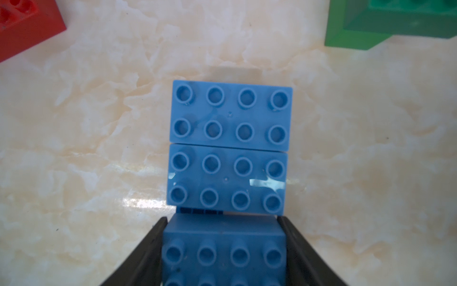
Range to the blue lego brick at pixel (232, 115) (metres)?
0.08 metres
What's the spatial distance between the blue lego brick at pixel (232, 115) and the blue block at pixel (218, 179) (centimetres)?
3 centimetres
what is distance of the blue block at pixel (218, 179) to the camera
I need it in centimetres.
8 centimetres
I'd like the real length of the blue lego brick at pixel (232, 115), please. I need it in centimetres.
6 centimetres
